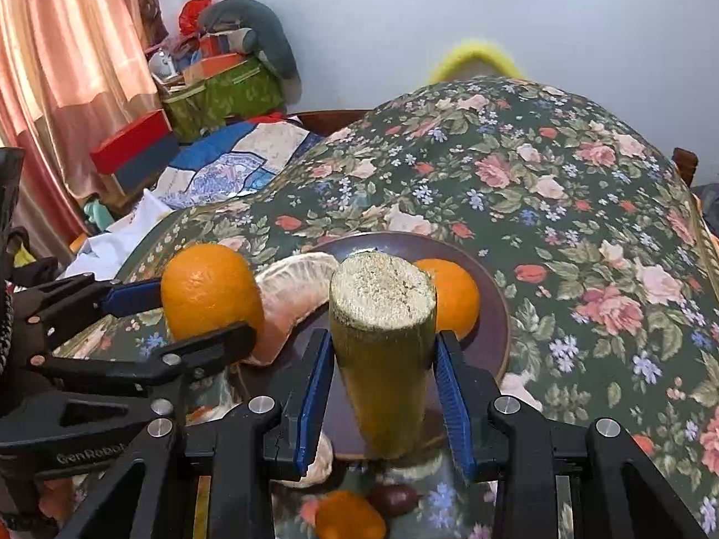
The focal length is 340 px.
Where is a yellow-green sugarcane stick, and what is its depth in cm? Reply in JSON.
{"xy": [385, 350], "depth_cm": 9.9}
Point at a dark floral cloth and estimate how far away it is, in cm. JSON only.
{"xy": [585, 201], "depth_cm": 33.8}
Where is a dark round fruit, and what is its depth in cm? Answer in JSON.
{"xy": [399, 498], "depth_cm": 15.0}
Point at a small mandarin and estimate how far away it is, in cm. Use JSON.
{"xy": [350, 522], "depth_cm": 12.5}
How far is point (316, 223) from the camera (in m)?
0.37
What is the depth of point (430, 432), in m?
0.17
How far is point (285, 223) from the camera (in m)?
0.37
